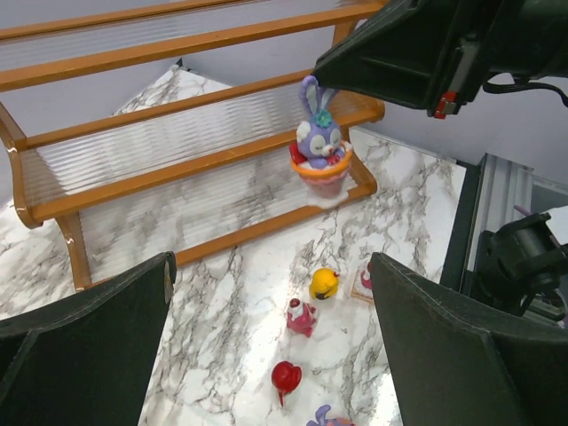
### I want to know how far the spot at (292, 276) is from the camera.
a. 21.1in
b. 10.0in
a

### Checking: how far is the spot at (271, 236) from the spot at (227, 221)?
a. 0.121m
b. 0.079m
b

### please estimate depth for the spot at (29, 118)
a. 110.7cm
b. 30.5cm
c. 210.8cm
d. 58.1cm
d

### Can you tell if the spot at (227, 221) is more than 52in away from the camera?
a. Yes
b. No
b

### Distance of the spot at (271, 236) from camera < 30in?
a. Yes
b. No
a

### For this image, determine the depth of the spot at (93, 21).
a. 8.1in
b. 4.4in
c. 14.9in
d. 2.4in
c

